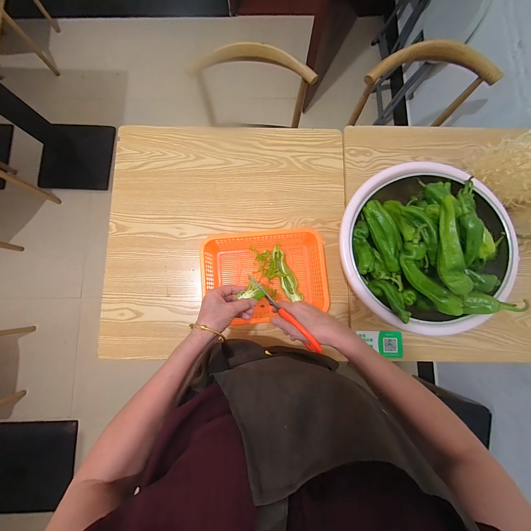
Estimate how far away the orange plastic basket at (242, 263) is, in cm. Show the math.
Opposite edges: (201, 275), (327, 276)
Real size ≈ 30.0 cm
Apparent size = √((327 - 201)² + (276 - 275)²) = 126 px
Focal length ≈ 240 px
Distance = focal length × real size / apparent size = 240 × 30.0 / 126 = 57.1 cm
